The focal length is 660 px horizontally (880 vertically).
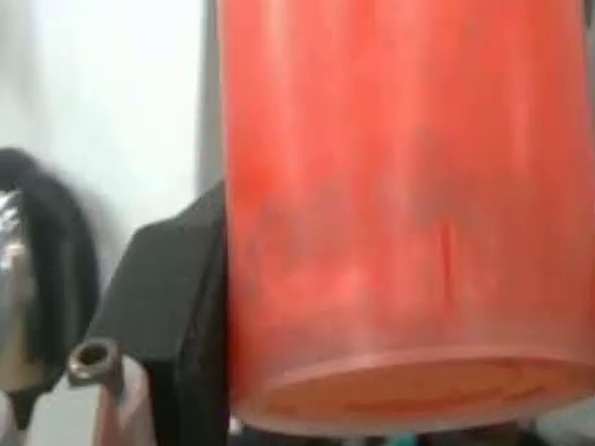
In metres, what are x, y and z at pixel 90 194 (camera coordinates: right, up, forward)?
(-0.254, 0.027, 0.839)

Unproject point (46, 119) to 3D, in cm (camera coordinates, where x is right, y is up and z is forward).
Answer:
(-31.6, 9.9, 86.5)

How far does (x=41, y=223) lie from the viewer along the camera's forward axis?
2.530 ft

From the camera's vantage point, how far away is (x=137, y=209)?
793 millimetres

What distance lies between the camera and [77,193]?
0.852 meters

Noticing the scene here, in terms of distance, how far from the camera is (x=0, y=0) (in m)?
0.879

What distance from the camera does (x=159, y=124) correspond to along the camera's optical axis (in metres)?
0.753

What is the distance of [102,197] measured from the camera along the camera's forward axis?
0.826 m

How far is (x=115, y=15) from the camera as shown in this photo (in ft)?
2.514

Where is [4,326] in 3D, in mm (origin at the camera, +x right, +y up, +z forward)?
(-328, -87, 769)

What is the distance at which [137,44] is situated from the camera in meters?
0.752

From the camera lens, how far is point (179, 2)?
27.90 inches

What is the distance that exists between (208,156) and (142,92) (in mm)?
97
